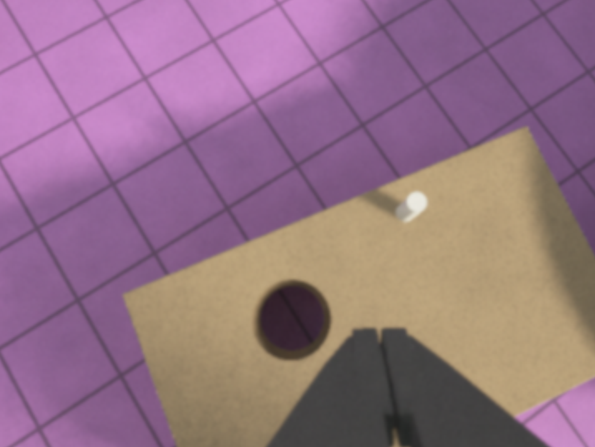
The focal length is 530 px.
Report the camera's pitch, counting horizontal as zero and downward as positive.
approximately 81°
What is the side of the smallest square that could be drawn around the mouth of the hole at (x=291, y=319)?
approximately 0.027 m
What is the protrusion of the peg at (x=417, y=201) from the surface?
approximately 0.020 m
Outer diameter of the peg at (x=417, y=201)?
approximately 0.006 m
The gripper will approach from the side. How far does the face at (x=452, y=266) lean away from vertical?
approximately 90°
